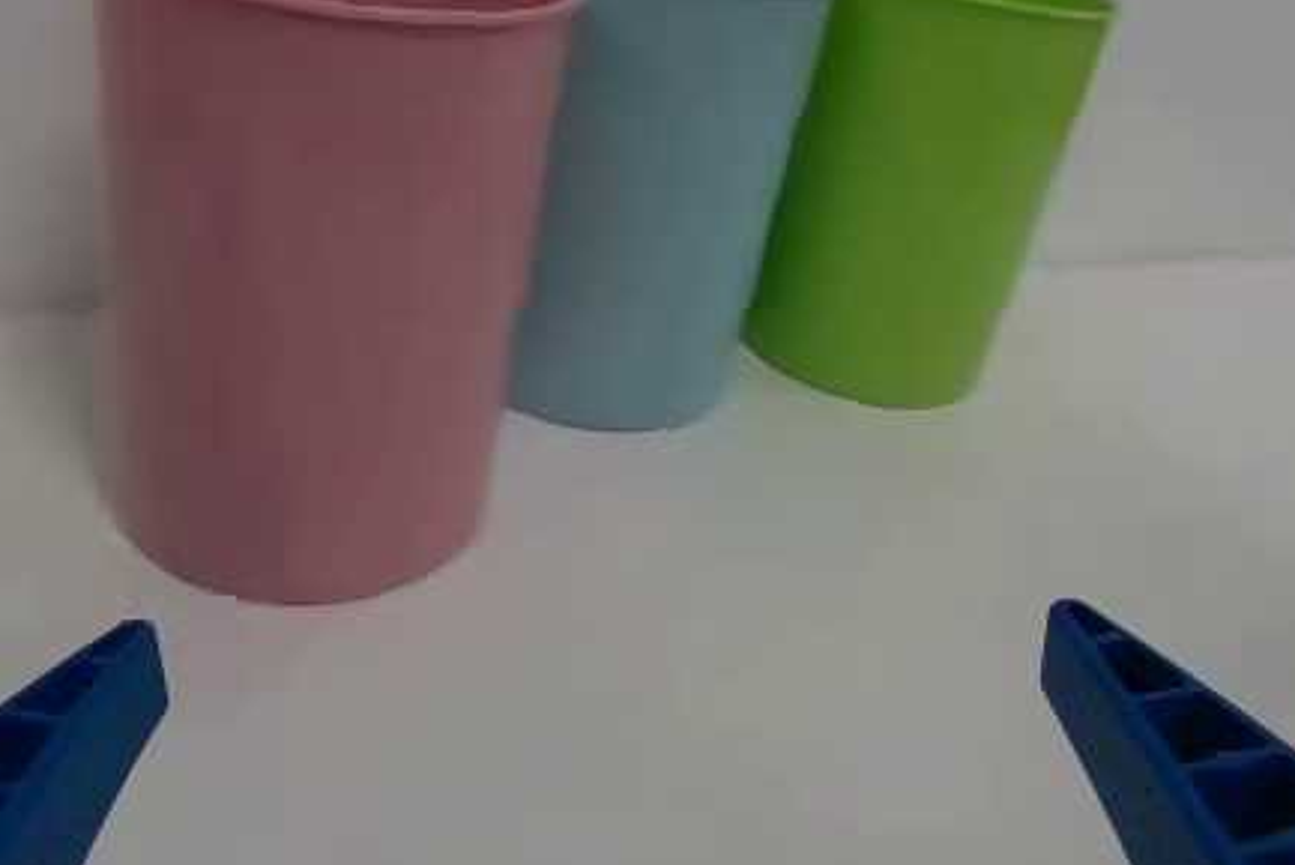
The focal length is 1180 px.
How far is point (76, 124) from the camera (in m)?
0.55
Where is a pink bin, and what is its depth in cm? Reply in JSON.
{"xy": [327, 193], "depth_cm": 35.2}
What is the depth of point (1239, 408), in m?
0.71
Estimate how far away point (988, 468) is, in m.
0.61
